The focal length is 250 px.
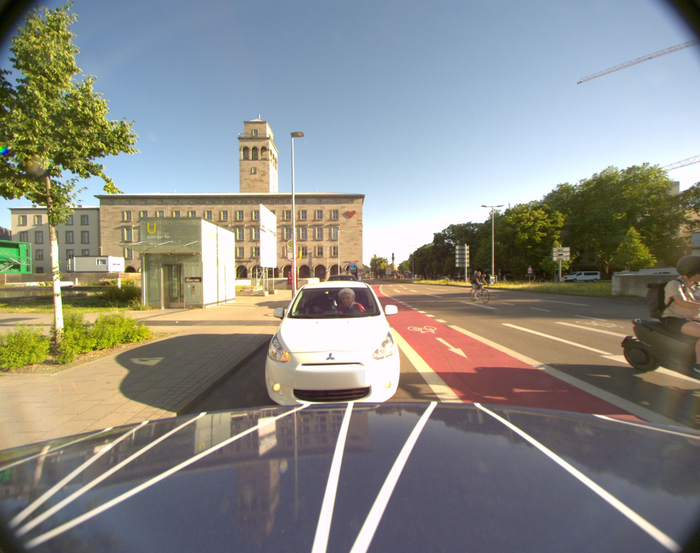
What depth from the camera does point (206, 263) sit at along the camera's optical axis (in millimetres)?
11705

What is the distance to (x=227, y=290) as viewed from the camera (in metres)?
13.7

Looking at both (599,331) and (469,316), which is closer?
(599,331)

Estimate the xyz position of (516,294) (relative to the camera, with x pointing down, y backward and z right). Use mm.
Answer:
(1071, -17164, 11504)

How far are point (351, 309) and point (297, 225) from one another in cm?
5420

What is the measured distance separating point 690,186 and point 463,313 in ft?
268

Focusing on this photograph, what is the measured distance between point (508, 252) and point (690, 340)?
66067 millimetres

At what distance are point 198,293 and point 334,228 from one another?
46665mm

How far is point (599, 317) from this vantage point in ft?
27.5

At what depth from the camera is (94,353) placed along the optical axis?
4816 mm

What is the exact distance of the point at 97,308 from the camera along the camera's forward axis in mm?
12077

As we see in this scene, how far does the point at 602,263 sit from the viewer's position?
224 ft

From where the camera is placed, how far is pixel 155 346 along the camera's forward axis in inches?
232

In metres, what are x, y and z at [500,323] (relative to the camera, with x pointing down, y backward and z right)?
(1.44, -7.99, 4.85)

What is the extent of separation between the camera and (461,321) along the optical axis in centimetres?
854

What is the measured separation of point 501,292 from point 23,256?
264 feet

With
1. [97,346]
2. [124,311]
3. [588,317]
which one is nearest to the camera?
[97,346]

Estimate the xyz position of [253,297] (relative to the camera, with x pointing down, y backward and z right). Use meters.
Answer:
(1.38, -18.50, -7.36)

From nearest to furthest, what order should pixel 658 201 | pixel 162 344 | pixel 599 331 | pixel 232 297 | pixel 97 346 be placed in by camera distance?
1. pixel 97 346
2. pixel 162 344
3. pixel 599 331
4. pixel 232 297
5. pixel 658 201

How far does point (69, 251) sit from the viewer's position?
58.3 m

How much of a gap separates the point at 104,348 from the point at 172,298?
7.90m

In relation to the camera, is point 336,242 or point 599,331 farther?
point 336,242

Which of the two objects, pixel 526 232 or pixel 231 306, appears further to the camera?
pixel 526 232
